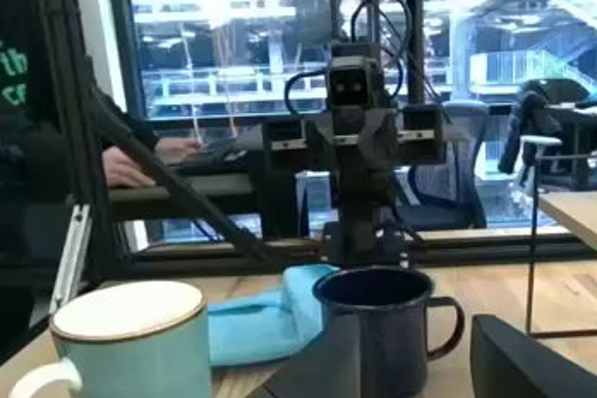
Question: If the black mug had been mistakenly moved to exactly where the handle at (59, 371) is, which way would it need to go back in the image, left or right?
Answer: Right.

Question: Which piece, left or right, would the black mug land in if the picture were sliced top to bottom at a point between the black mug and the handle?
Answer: Right.

